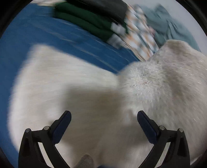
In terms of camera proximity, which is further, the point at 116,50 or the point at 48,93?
the point at 116,50

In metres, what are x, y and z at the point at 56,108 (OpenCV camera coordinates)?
(-0.082, 0.037, 0.116)

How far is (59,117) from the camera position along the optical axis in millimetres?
115

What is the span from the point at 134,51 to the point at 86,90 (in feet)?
0.85

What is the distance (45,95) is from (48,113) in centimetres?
3.3

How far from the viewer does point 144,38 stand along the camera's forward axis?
0.35 metres

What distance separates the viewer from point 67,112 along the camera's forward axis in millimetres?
94

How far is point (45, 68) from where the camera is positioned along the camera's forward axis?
12.0 centimetres

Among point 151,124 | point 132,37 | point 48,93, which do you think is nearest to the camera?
point 151,124

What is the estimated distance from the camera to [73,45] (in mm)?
165

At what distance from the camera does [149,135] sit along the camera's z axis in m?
0.07

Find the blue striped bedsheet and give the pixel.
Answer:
(38, 38)

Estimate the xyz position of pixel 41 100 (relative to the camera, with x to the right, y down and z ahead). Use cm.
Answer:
(-11.0, 2.2, 10.6)

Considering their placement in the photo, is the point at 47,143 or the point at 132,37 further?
the point at 132,37

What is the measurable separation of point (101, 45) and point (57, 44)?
129 millimetres

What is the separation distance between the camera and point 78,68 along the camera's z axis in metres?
0.16

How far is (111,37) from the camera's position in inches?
8.75

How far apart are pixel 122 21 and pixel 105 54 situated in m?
0.17
